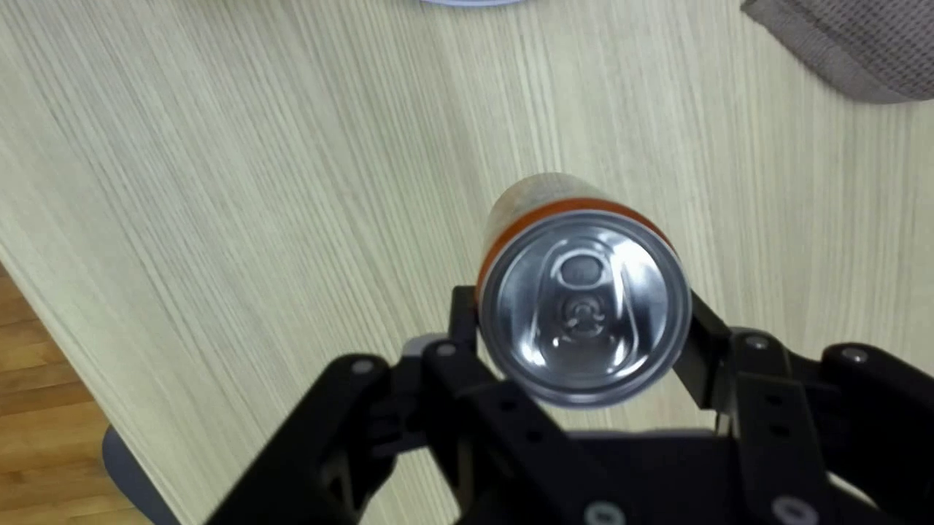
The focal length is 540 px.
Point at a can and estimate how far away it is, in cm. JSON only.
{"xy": [581, 281], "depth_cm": 14.4}
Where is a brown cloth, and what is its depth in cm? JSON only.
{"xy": [861, 41], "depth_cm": 31.2}
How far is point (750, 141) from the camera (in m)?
0.354
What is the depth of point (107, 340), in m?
0.415
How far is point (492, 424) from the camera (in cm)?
9.2
